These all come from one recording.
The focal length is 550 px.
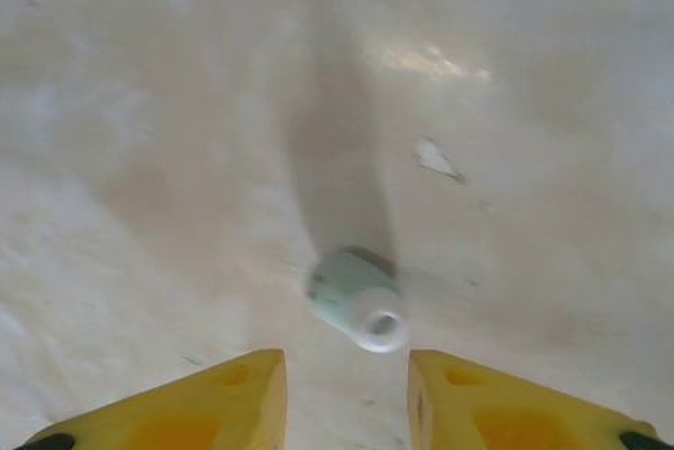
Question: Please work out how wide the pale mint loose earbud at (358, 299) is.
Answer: 0.6in

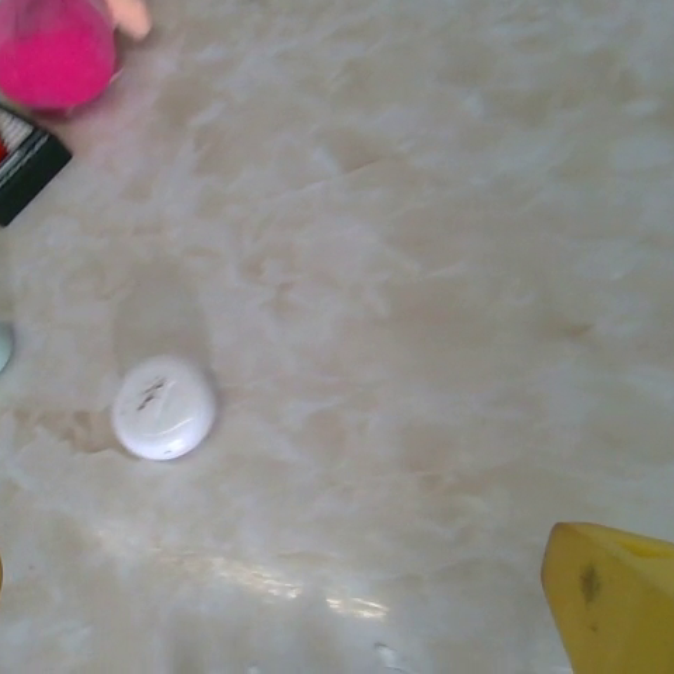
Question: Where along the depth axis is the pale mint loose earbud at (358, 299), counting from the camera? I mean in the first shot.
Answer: 4.5in

